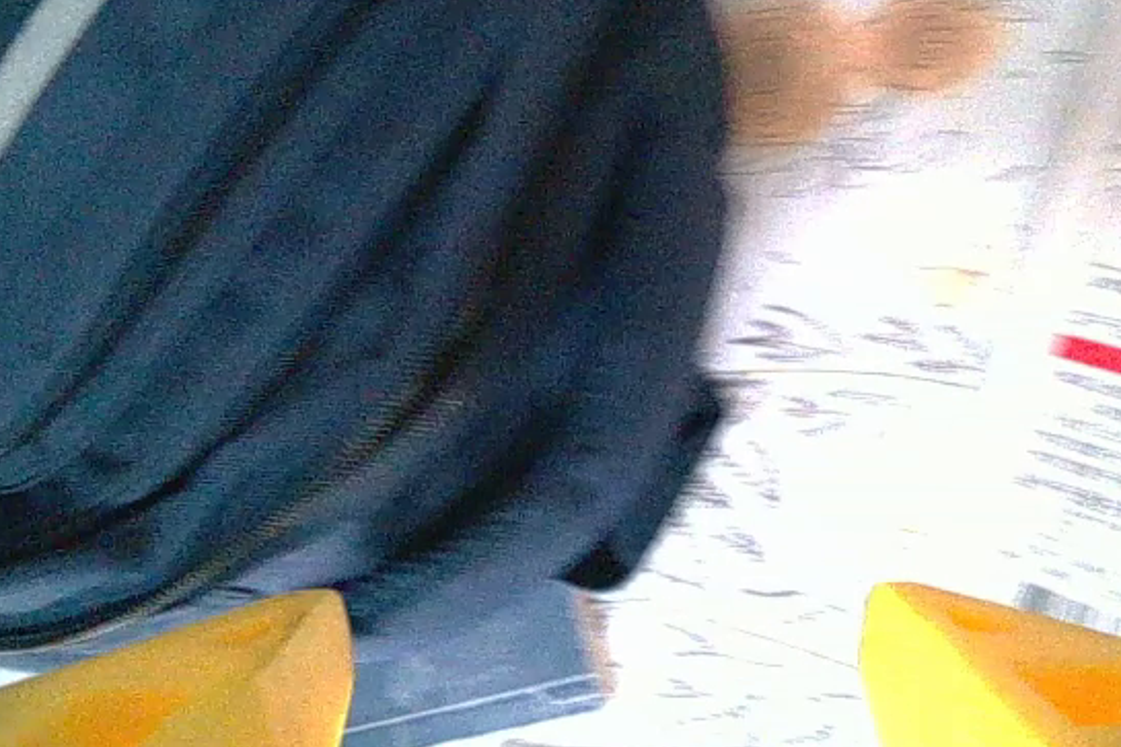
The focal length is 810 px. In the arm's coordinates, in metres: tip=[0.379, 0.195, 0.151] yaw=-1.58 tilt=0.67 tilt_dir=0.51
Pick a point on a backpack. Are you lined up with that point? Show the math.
Backpack: pixel (328, 122)
Where the gripper would land if lowered straight down: (786, 508)
Gap right in the image: about -0.089 m
Gap up in the image: about 0.095 m
Image right, in the arm's axes = (cos(yaw), sin(yaw)) = (cos(-1.58), sin(-1.58)) = (-0.009, -1.000)
Image up, in the arm's axes = (-sin(yaw), cos(yaw)) = (1.000, -0.009)
Move = gap right * image right + gap up * image up = -0.089 * (-0.009, -1.000) + 0.095 * (1.000, -0.009) = (0.096, 0.088) m
Target = tip + move = (0.379, 0.195) + (0.096, 0.088) = (0.475, 0.283) m
Length of the move = sqrt(0.096^2 + 0.088^2) = 0.130 m
Lined up (within 0.02 m)? 0.130 >= 0.02, so no
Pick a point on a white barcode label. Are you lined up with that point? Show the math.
White barcode label: pixel (1045, 597)
Where the gripper would land if lowered straight down: (786, 508)
Gap right in the image: about 0.062 m
Gap up in the image: about -0.020 m
Image right, in the arm's axes = (cos(yaw), sin(yaw)) = (cos(-1.58), sin(-1.58)) = (-0.009, -1.000)
Image up, in the arm's axes = (-sin(yaw), cos(yaw)) = (1.000, -0.009)
Move = gap right * image right + gap up * image up = 0.062 * (-0.009, -1.000) + (-0.020) * (1.000, -0.009) = (-0.021, -0.062) m
Target = tip + move = (0.379, 0.195) + (-0.021, -0.062) = (0.358, 0.133) m
Length of the move = sqrt((-0.021)^2 + (-0.062)^2) = 0.065 m
Lined up (within 0.02 m)? 0.065 >= 0.02, so no
